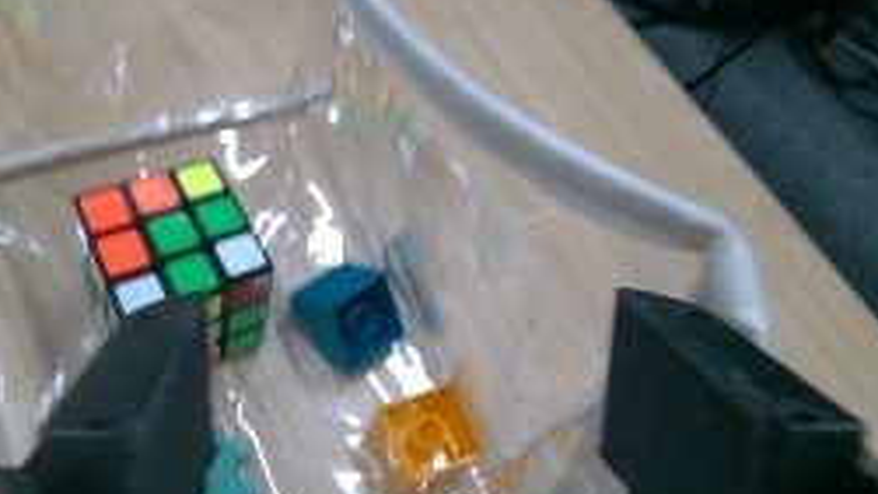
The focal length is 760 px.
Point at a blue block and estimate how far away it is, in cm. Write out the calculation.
Location: (344, 306)
Edge pixels: (330, 275), (373, 363)
Apparent span = sqrt((373 - 330)^2 + (363 - 275)^2) = 98 px
True span ≈ 4.0 cm
Distance from the camera = focal length * true span / apparent span = 760 * 4.0 / 98 = 31.0 cm
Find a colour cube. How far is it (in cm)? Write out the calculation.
Location: (173, 247)
Edge pixels: (100, 290), (262, 246)
Apparent span = sqrt((262 - 100)^2 + (290 - 246)^2) = 168 px
True span ≈ 5.7 cm
Distance from the camera = focal length * true span / apparent span = 760 * 5.7 / 168 = 25.8 cm
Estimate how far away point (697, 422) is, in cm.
7.8
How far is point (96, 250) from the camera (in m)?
0.258
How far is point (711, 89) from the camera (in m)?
1.527
